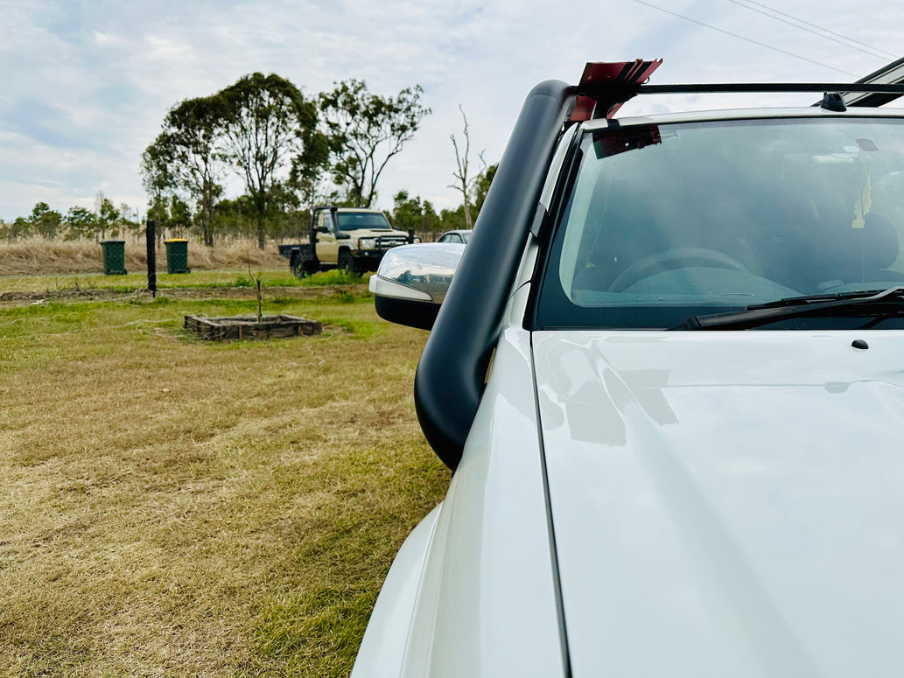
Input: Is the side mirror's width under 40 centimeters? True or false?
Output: True.
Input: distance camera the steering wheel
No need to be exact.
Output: I'd say 195 centimeters.
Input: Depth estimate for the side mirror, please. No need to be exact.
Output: Maybe 211 centimeters.
